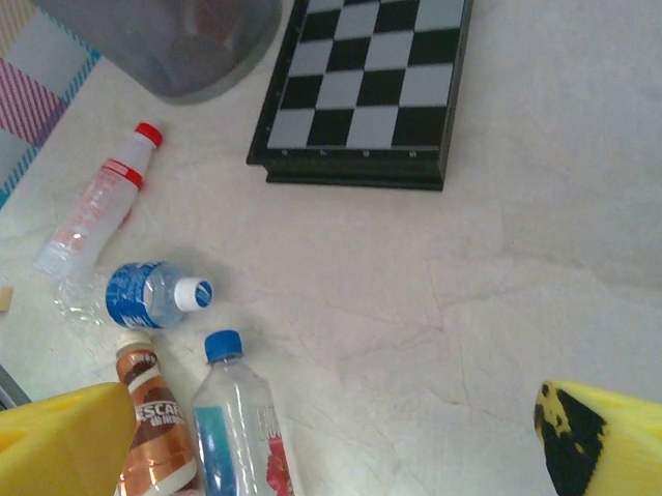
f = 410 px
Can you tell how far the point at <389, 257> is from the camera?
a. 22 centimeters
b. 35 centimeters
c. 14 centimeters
b
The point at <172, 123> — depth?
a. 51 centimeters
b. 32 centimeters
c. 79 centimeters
a
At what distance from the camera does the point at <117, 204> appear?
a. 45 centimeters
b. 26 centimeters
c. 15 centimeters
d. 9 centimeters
a
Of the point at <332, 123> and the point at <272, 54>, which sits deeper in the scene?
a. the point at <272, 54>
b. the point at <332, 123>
a
